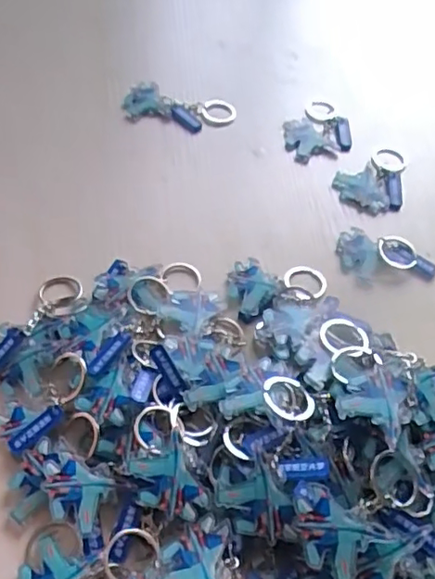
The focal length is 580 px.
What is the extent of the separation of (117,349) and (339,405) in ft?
0.373

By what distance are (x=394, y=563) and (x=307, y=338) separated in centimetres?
11.3

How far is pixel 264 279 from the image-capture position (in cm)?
34.4

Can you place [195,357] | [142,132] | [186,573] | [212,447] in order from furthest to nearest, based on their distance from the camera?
[142,132] > [195,357] > [212,447] > [186,573]

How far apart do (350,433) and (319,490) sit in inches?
1.29

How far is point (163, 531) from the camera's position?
25.5 cm

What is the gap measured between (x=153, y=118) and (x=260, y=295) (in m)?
0.179

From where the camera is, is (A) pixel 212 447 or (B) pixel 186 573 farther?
(A) pixel 212 447

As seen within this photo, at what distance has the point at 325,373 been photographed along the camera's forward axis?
0.289 m

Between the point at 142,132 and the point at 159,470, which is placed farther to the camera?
the point at 142,132

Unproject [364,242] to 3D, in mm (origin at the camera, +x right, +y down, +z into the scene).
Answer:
(94, -30, 373)

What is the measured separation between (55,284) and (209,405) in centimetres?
11.7

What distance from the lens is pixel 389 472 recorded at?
0.259m

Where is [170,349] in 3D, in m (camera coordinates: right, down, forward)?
(-0.025, 0.032, 0.305)

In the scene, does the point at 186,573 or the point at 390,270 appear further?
the point at 390,270

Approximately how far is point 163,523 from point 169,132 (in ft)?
0.938

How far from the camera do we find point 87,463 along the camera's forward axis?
268 millimetres

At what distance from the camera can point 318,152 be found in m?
0.429

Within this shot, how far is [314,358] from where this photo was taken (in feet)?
0.962

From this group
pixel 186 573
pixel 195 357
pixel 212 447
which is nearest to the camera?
pixel 186 573

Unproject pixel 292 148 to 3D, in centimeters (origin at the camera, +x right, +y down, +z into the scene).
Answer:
(5.5, -10.3, 42.8)

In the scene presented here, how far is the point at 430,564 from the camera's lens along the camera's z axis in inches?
9.89

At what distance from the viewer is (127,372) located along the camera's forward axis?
29.2 centimetres
